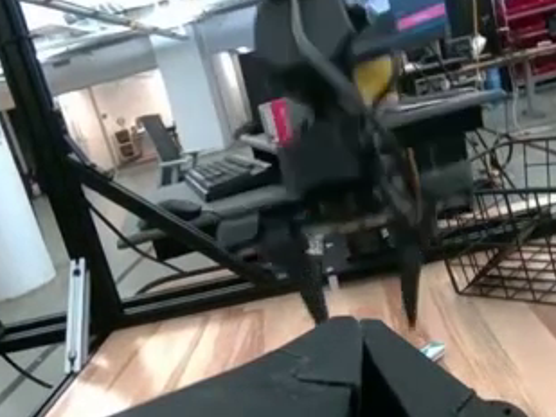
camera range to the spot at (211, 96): 519 cm.
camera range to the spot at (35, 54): 74 cm.
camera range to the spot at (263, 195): 115 cm.
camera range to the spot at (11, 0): 72 cm.
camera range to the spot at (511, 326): 52 cm.
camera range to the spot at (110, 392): 61 cm.
